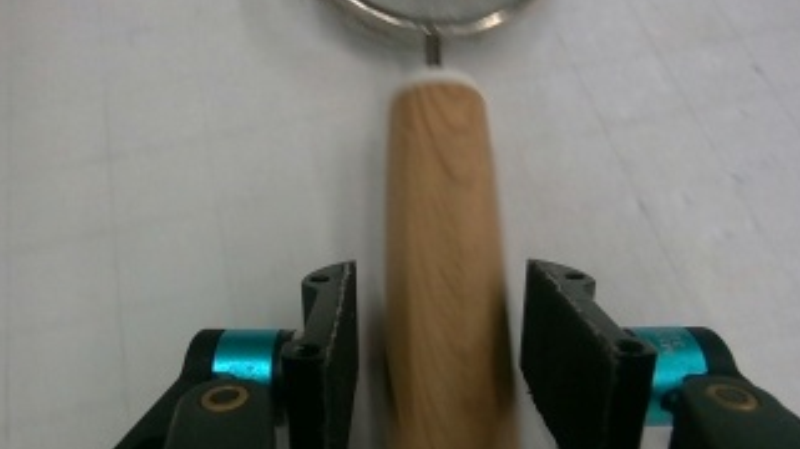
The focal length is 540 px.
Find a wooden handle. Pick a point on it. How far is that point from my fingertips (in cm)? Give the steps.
Where the fingertips would meet: pixel (427, 328), depth ≈ 11.2 cm
Wooden handle: pixel (454, 442), depth ≈ 9.6 cm
Forward = object depth - fingertip depth = 9.6 - 11.2 = -1.6 cm
Right of the fingertips ≈ 0.3 cm
Down from the fingertips ≈ 1.9 cm
Total distance = √(forward² + right² + down²) = √((-1.6)² + 0.3² + 1.9²) = 2.5 cm
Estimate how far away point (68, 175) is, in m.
0.129
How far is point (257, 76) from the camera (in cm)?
14.0
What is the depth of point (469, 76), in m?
0.140
